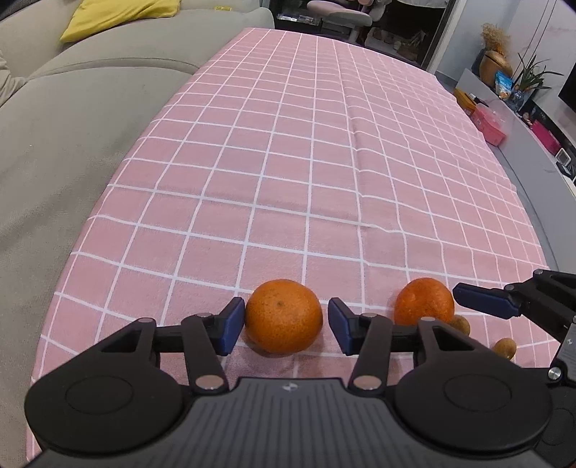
Say which is nearer to the lens: the grey sofa at x=72, y=161 or the spot at pixel x=216, y=269.
the spot at pixel x=216, y=269
What depth does the camera see the pink checked tablecloth at x=324, y=143 at?
roughly 300 mm
Let me check the distance from the grey sofa at x=72, y=161 to the pink checked tablecloth at x=324, y=143.
roughly 311 mm
Distance of the spot at pixel x=475, y=265 from the lens?
roughly 242 mm
When you look at this picture and think about how far things are from the camera, which would you say is nearer, the spot at pixel x=359, y=327 or the spot at pixel x=292, y=174?
the spot at pixel x=359, y=327
Which one is farther, camera-wise: the spot at pixel x=130, y=363 or the spot at pixel x=443, y=108?
the spot at pixel x=443, y=108
